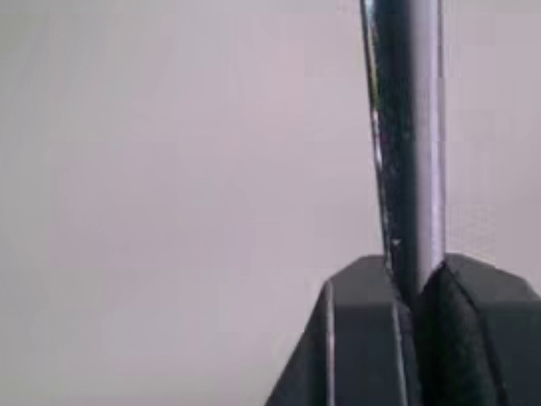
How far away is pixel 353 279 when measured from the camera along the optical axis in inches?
3.42

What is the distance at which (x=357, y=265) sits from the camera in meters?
0.091

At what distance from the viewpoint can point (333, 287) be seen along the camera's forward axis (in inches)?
3.37

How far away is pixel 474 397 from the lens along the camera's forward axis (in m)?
0.069

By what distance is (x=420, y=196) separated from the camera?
0.087 meters
